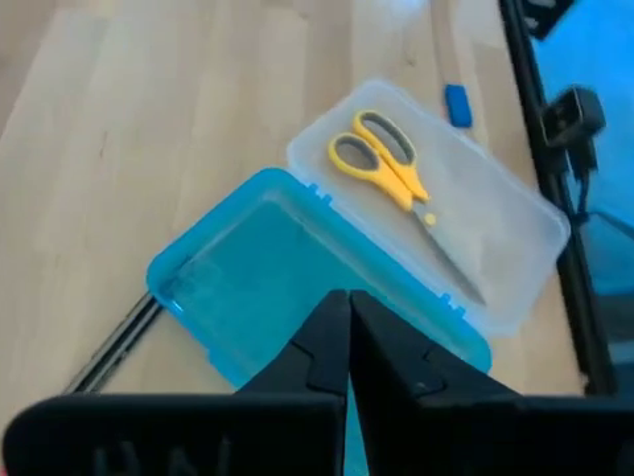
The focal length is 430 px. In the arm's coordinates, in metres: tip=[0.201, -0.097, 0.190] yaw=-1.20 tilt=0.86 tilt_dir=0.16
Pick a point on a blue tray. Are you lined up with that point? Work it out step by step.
Blue tray: at (242, 277)
Spot straight below the gripper: (252, 408)
Error right in the picture ≈ -0.014 m
Error up in the picture ≈ 0.091 m
Picture right, in the arm's axes = (cos(yaw), sin(yaw)) = (cos(-1.20), sin(-1.20)) = (0.362, -0.932)
Picture up, in the arm's axes = (-sin(yaw), cos(yaw)) = (0.932, 0.362)
Move = error right · picture right + error up · picture up = -0.014 · (0.362, -0.932) + 0.091 · (0.932, 0.362) = (0.080, 0.046) m
Target = tip + move = (0.201, -0.097) + (0.080, 0.046) = (0.281, -0.051) m
Distance to move = √(0.080² + 0.046²) = 0.092 m
Lined up (within 0.02 m)? 0.092 ≥ 0.02, so no
